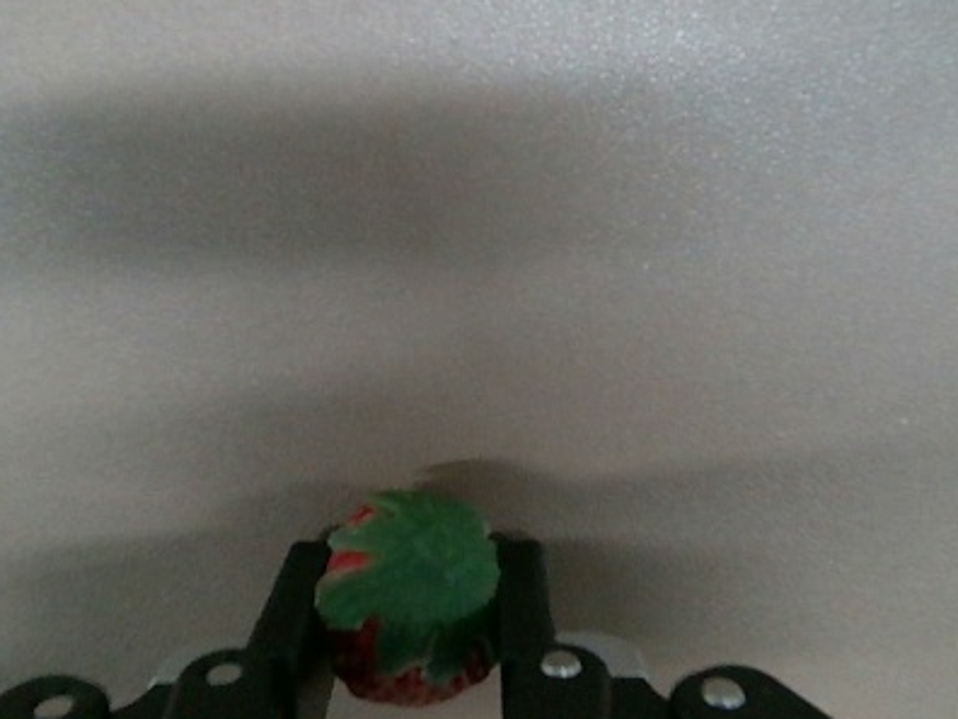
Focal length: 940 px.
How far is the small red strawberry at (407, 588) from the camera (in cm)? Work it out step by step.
True size ≈ 3.0 cm
Edges: (407, 492), (407, 705)
Apparent size = 705 − 492 = 213 px
Depth = focal length × true size / apparent size = 940 × 3.0 / 213 = 13.2 cm
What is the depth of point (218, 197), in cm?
14.8
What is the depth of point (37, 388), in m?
0.154
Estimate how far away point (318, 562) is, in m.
0.150
